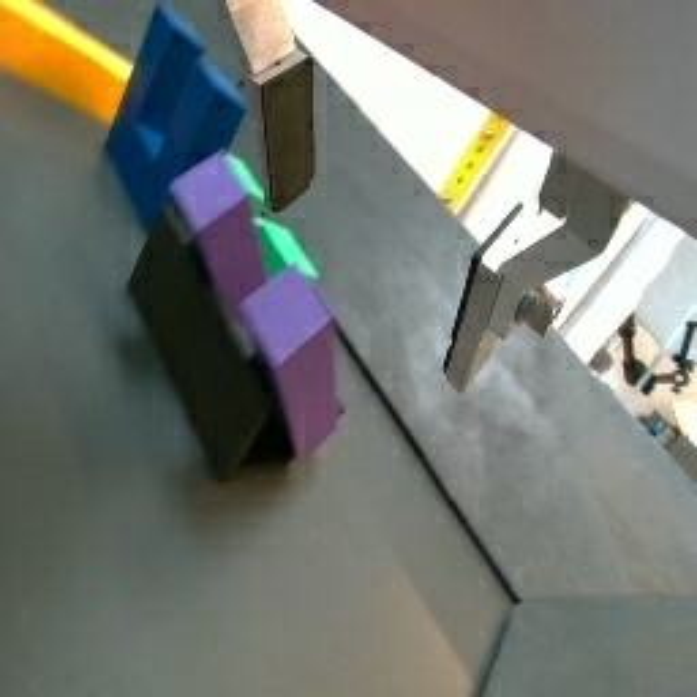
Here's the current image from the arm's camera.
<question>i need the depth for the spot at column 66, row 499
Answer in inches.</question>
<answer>6.4 inches</answer>
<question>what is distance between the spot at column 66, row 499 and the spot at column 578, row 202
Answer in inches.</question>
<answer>7.2 inches</answer>
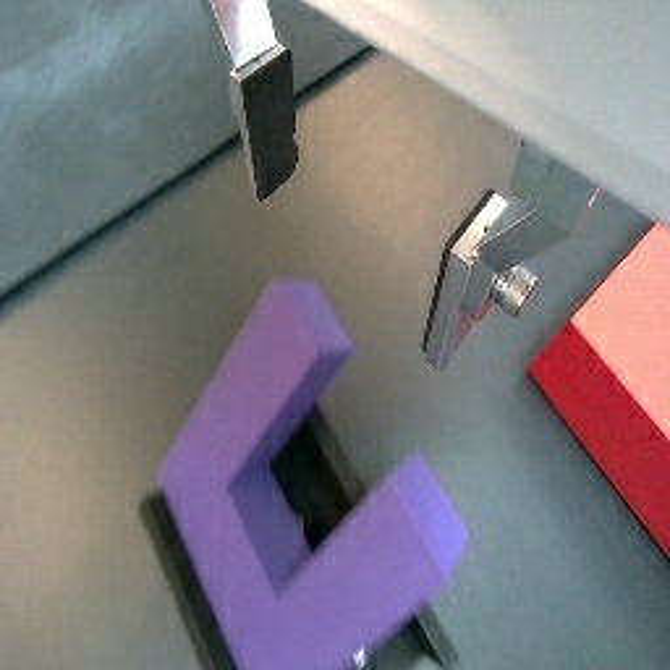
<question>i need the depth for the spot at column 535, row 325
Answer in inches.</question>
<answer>10.0 inches</answer>
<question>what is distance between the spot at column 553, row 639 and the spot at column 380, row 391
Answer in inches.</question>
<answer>5.0 inches</answer>
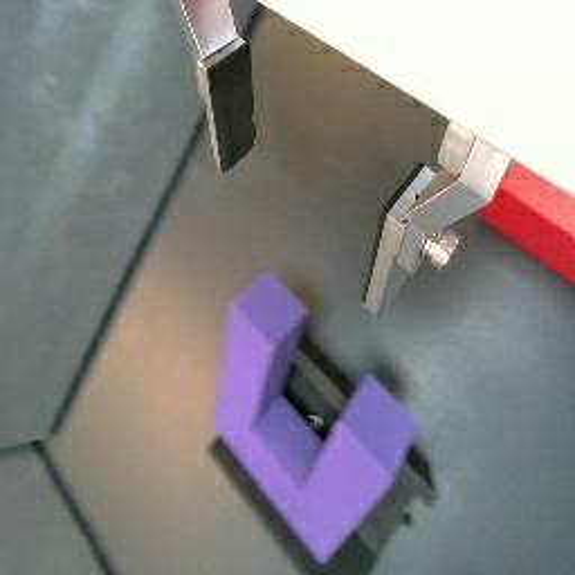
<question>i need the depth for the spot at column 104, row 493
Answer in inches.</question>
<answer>12.4 inches</answer>
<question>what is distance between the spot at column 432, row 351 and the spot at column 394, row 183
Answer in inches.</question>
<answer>3.6 inches</answer>
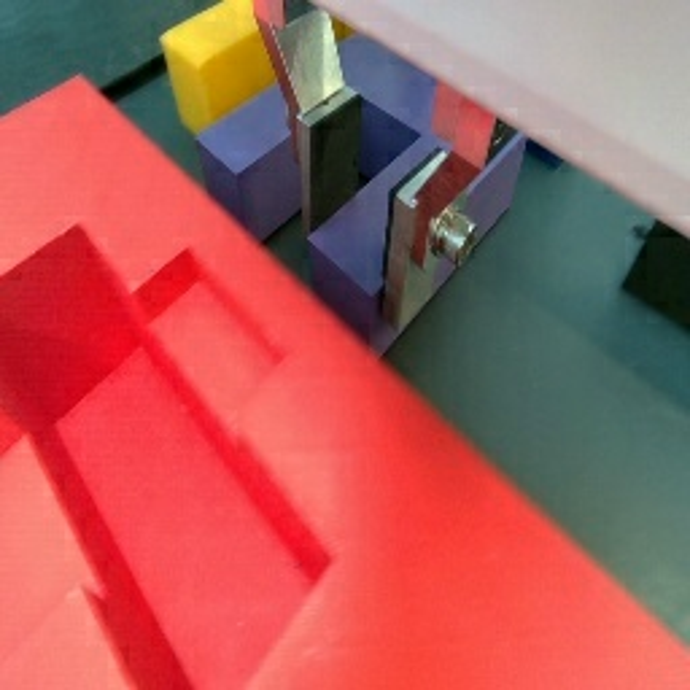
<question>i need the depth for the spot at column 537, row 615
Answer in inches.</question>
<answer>2.7 inches</answer>
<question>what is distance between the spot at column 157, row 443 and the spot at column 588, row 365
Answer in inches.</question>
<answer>6.1 inches</answer>
